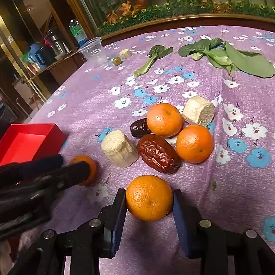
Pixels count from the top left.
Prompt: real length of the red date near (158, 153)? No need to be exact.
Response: 45 mm

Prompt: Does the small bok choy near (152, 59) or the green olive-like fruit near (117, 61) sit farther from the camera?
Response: the green olive-like fruit

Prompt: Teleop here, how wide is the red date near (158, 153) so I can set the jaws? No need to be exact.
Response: 27 mm

